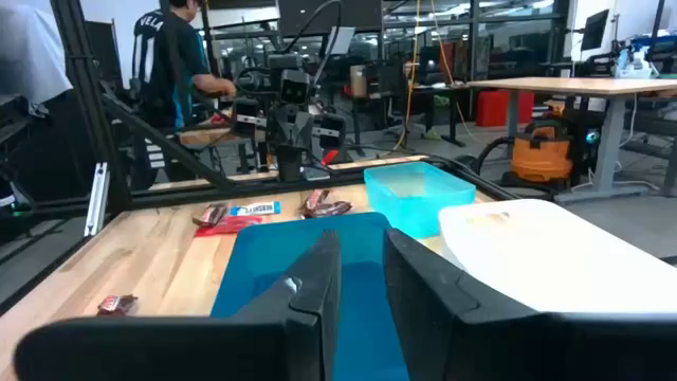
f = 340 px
Which is closer: point [550, 243], point [626, 203]? Reply in plain English.
Answer: point [550, 243]
Please estimate how far point [110, 285] lies from point [465, 194]. (in cm) Roughly is fine. Reply in plain English.
Answer: Approximately 50 cm.
Is point [465, 194] less than 30 cm from the camera?
Answer: no
Between point [660, 303] and point [557, 268], how far is it? (in cm) Roughly is fine. Reply in plain English.
Answer: 9 cm
Say the depth of point [660, 303]. (in cm) Roughly is fine. Reply in plain English.
Answer: Close to 27 cm.
Along the viewing direction, how far away is point [195, 300]? (in cm) Roughly is fine. Reply in plain English.
Answer: Estimated at 41 cm.
Could you tell me how far apart point [626, 203] and point [550, 243] really are? (in cm) Roughly is fine. Reply in plain English.
Answer: That's roughly 293 cm.
Tell me which of point [110, 285] and point [557, 268] sits nearer to the lens. Reply in plain English.
Answer: Point [557, 268], by the look of it.
